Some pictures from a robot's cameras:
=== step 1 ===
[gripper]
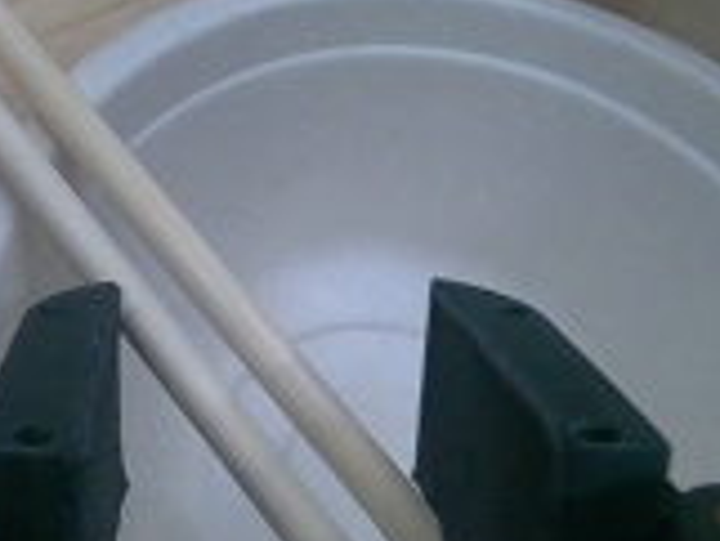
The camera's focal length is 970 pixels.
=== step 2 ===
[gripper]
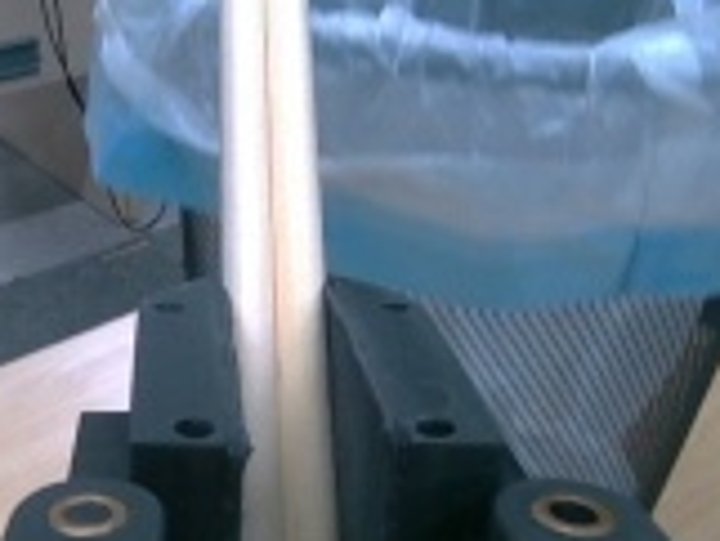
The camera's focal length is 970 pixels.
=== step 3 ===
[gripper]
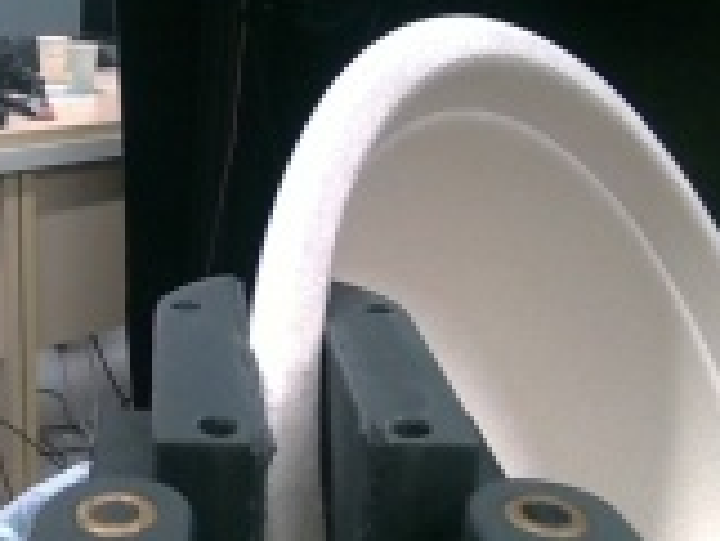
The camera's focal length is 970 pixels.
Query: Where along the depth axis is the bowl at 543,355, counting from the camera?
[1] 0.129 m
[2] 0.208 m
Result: [2] 0.208 m
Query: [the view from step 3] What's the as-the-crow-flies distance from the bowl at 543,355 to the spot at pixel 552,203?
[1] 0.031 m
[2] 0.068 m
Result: [1] 0.031 m
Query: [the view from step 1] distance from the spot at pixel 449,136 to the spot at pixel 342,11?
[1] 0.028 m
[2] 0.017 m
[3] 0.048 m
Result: [1] 0.028 m
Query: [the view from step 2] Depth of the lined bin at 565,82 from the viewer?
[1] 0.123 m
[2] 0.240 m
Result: [2] 0.240 m
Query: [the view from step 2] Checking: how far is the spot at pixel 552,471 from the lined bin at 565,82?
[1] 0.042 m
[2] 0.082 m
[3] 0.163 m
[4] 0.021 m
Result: [3] 0.163 m
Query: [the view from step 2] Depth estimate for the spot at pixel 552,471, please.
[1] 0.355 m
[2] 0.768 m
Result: [1] 0.355 m
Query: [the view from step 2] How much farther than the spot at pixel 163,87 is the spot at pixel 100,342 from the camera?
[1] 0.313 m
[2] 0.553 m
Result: [1] 0.313 m
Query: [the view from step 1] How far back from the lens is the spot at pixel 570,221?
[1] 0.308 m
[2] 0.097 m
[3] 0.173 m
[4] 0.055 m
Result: [3] 0.173 m
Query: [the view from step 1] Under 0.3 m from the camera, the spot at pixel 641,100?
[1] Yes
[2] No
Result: [1] Yes
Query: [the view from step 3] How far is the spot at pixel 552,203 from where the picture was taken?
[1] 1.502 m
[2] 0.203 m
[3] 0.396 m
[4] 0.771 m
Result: [2] 0.203 m
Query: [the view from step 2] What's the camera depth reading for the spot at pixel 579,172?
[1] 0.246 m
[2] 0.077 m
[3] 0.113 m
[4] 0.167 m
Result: [1] 0.246 m
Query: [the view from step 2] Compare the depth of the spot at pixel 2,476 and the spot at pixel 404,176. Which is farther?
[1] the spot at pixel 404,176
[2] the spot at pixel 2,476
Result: [2] the spot at pixel 2,476
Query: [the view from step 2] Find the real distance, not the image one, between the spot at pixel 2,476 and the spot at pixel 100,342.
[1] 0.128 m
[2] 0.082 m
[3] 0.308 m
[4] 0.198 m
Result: [1] 0.128 m
